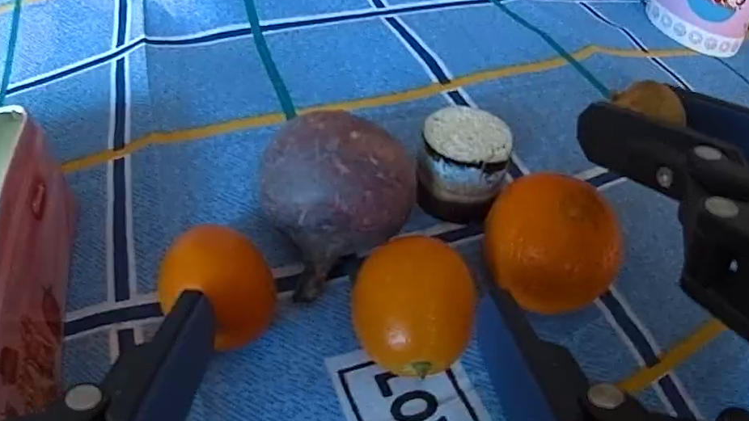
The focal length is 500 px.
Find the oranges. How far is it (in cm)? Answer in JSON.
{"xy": [412, 307], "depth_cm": 12.1}
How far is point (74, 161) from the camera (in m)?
0.195
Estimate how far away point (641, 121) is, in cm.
11.3
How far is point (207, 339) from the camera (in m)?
0.106
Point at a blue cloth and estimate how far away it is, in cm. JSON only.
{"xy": [279, 8], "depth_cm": 27.7}
